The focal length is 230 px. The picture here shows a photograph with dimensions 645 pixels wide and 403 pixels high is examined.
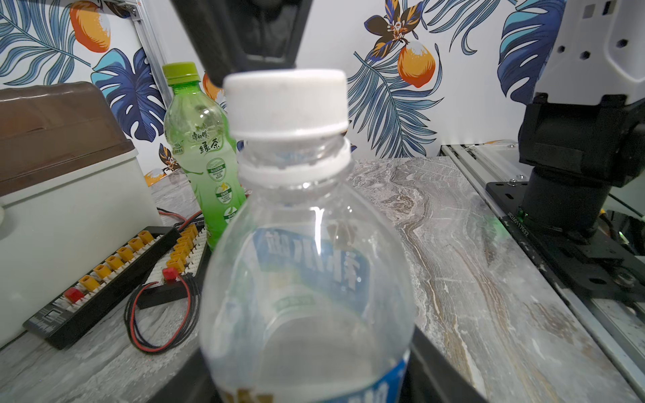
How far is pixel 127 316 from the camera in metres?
0.230

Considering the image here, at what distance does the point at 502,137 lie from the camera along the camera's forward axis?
0.533m

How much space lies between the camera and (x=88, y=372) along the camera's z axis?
197 mm

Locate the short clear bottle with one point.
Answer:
(306, 279)

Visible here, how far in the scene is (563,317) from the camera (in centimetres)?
19.7

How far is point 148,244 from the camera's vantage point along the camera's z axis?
29.6cm

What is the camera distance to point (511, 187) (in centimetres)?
35.7

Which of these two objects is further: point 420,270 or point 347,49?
point 347,49

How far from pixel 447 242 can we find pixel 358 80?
1.324 feet

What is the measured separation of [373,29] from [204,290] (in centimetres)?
56.9

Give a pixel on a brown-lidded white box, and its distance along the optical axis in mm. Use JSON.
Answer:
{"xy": [52, 157], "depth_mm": 247}

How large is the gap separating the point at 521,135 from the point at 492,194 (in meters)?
0.117

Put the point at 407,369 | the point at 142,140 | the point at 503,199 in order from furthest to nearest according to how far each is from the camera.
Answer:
the point at 142,140 → the point at 503,199 → the point at 407,369

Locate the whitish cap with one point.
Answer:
(286, 101)

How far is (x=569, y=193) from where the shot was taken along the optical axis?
23.8 cm

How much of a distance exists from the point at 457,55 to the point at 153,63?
764 millimetres

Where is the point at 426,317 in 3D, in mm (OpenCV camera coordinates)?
(100, 110, 209)

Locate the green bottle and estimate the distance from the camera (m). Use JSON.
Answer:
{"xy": [205, 157], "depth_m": 0.233}

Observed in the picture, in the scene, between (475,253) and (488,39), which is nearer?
(475,253)

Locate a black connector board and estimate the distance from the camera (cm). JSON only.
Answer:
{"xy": [104, 272], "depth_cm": 26.3}

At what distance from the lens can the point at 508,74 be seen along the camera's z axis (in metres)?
0.478

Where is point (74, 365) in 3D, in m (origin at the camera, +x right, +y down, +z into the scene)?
(-0.218, 0.147, 0.202)
